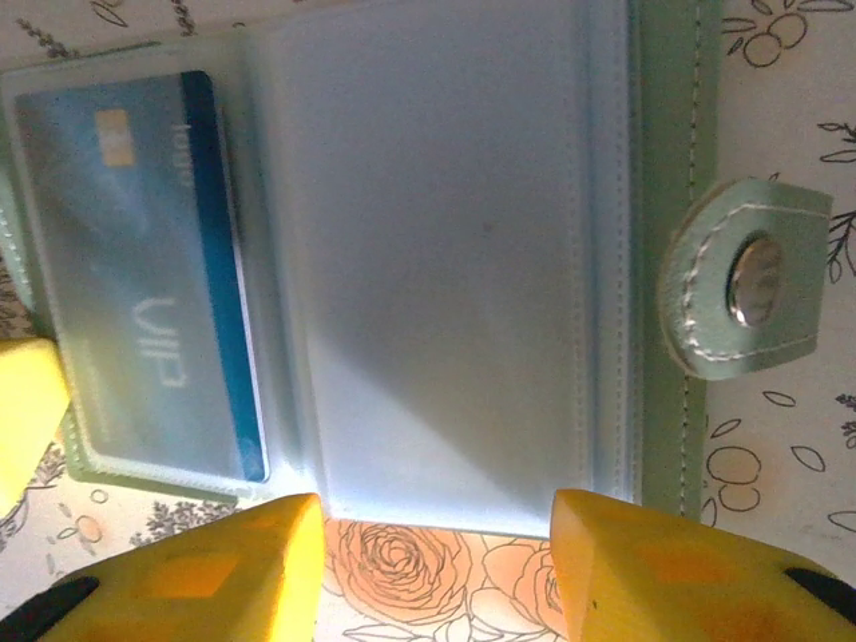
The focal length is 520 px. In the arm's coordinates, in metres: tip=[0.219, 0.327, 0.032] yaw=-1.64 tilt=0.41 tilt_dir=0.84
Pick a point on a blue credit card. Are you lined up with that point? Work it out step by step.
Blue credit card: at (126, 170)
Spot straight below the gripper: (454, 492)
Offset right in the image ≈ -0.070 m
Offset up in the image ≈ 0.064 m
Image right, in the arm's axes = (cos(yaw), sin(yaw)) = (cos(-1.64), sin(-1.64)) = (-0.069, -0.998)
Image up, in the arm's axes = (-sin(yaw), cos(yaw)) = (0.998, -0.069)
Move = offset right × image right + offset up × image up = -0.070 × (-0.069, -0.998) + 0.064 × (0.998, -0.069) = (0.069, 0.065) m
Target = tip + move = (0.219, 0.327) + (0.069, 0.065) = (0.288, 0.392) m
Length of the move = √(0.069² + 0.065²) = 0.095 m
Lined up (within 0.02 m)? 0.095 ≥ 0.02, so no
